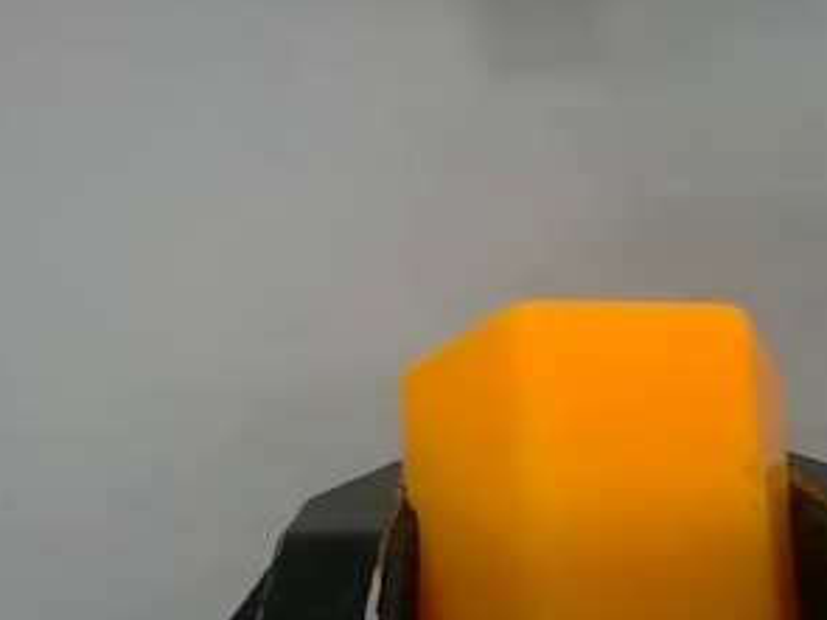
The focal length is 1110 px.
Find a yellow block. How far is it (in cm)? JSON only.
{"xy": [595, 447], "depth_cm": 7.8}
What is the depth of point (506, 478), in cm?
7.8
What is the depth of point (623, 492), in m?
0.077
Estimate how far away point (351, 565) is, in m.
0.075
